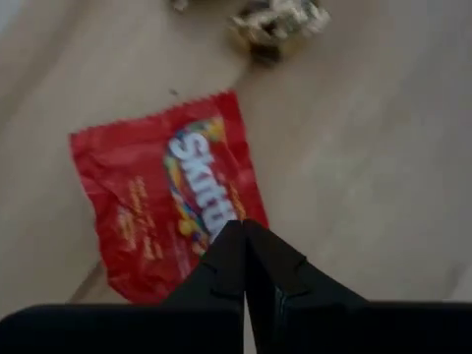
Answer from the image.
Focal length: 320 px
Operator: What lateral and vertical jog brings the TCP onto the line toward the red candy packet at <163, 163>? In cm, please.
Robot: The move is 2.8 cm to the left and 1.9 cm up.
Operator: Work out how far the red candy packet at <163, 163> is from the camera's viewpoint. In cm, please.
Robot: Estimated at 12.3 cm.
